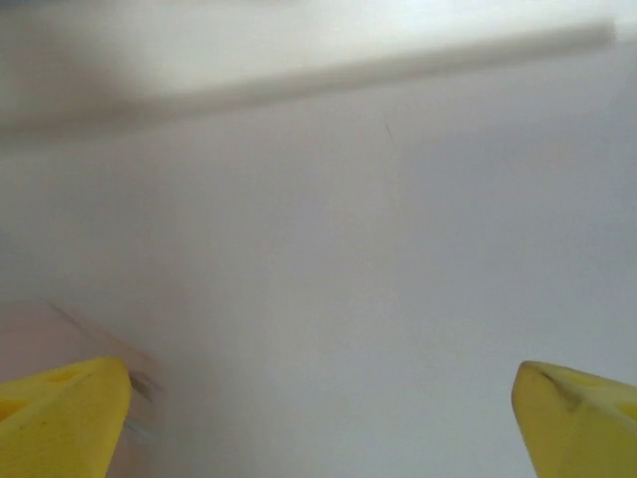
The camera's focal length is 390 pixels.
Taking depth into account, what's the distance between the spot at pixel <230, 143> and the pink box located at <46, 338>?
That's roughly 22.5 centimeters.

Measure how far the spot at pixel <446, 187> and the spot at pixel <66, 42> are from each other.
~40.8 centimeters

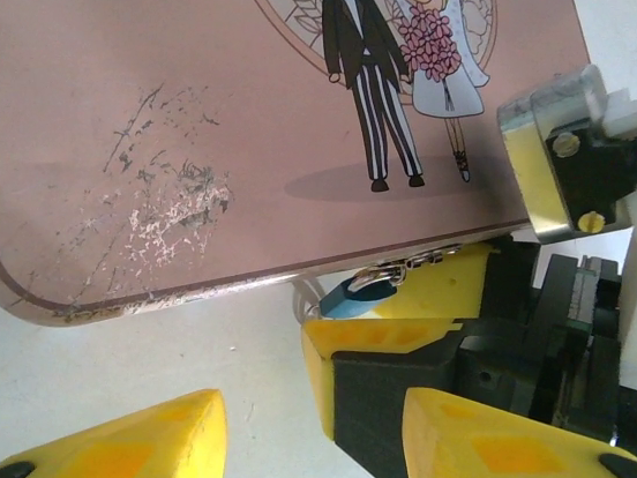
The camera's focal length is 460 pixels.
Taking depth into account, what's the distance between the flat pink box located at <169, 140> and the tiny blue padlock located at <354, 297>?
That's roughly 10.2 centimeters.

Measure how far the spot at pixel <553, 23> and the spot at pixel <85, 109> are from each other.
~20.0 centimeters

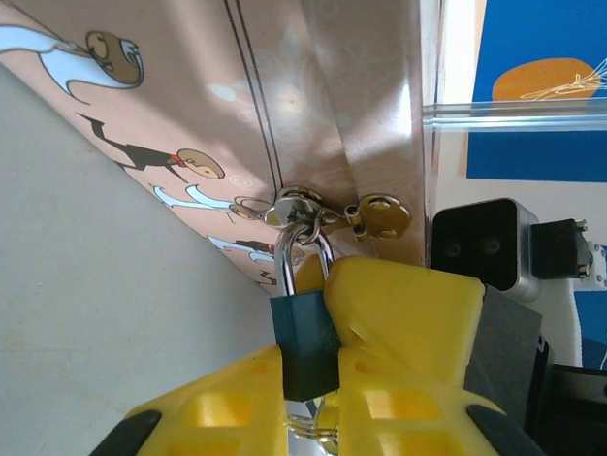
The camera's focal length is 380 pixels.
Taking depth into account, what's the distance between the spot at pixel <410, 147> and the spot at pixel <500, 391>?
That's roughly 7.0 centimeters.

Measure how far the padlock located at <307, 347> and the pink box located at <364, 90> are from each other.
~5.8 centimeters

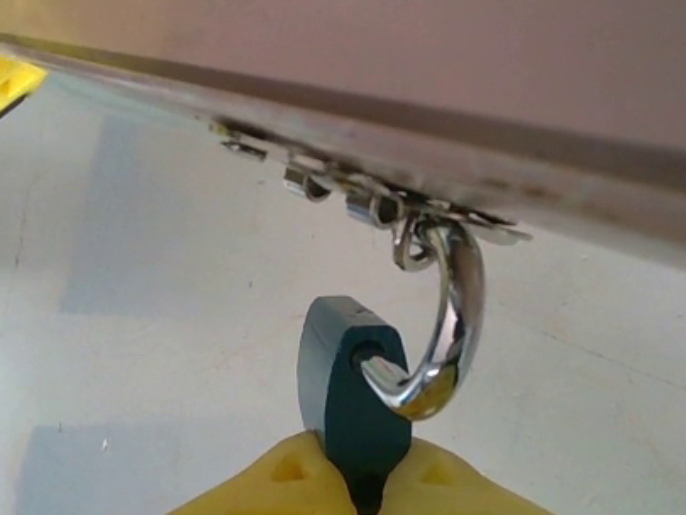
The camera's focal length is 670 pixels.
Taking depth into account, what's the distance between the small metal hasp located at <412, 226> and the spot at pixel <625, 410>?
That's roughly 5.9 centimeters.

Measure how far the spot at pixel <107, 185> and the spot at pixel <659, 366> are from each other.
~24.5 centimeters

